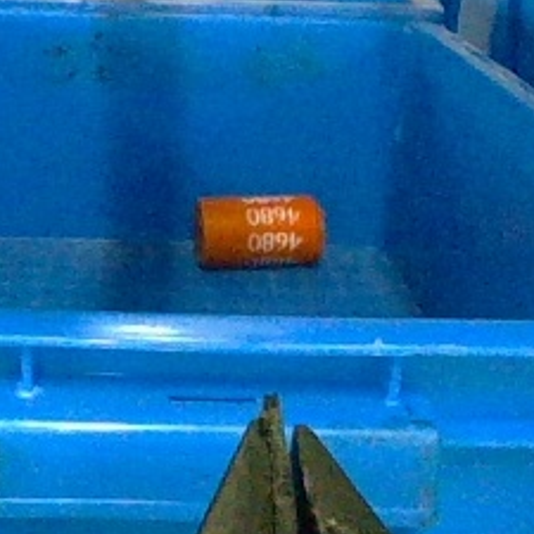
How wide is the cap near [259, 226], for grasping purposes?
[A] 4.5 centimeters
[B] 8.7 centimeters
A
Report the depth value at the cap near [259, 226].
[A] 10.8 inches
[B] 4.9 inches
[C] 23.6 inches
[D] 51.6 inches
C
